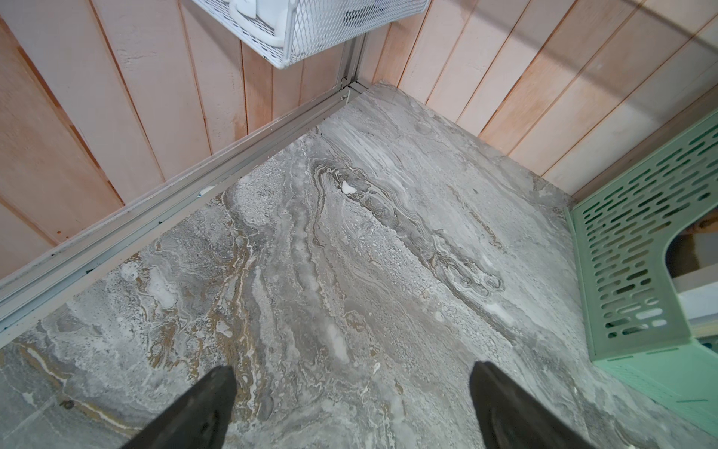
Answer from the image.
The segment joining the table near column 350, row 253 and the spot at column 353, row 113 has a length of 24.9 centimeters.
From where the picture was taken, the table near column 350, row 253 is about 27.4 centimeters away.
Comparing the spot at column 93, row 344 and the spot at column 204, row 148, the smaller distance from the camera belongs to the spot at column 93, row 344.
